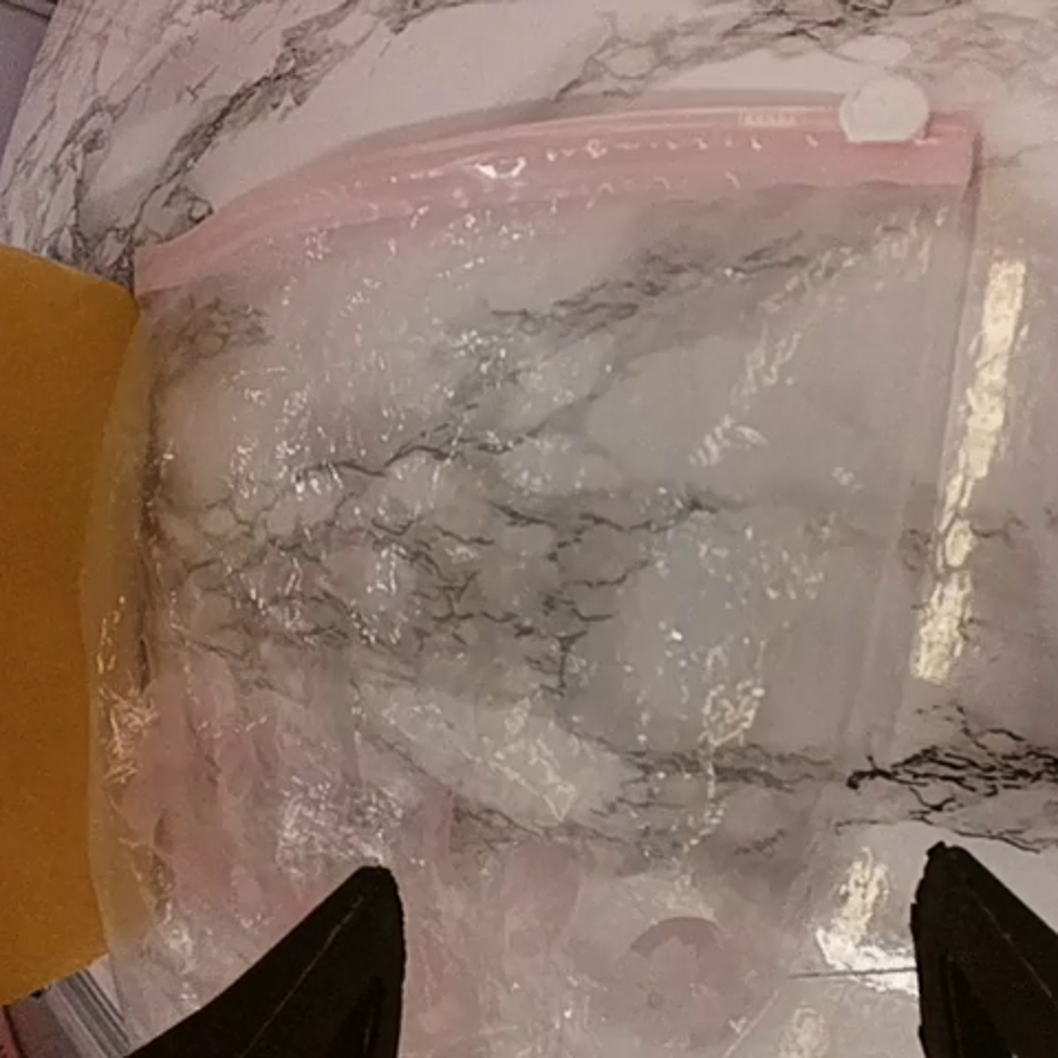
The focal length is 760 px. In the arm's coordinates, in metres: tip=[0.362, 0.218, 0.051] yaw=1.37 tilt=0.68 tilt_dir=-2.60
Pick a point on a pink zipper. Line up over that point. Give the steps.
Pink zipper: at (691, 153)
Spot straight below the gripper: (765, 808)
Error right in the picture ≈ -0.013 m
Error up in the picture ≈ 0.127 m
Picture right, in the arm's axes = (cos(yaw), sin(yaw)) = (cos(1.37), sin(1.37)) = (0.199, 0.980)
Picture up, in the arm's axes = (-sin(yaw), cos(yaw)) = (-0.980, 0.199)
Move = error right × picture right + error up × picture up = -0.013 × (0.199, 0.980) + 0.127 × (-0.980, 0.199) = (-0.127, 0.013) m
Target = tip + move = (0.362, 0.218) + (-0.127, 0.013) = (0.235, 0.231) m
Length of the move = √((-0.127)² + 0.013²) = 0.128 m
Lined up before the move (within 0.02 m)? 0.128 ≥ 0.02, so no
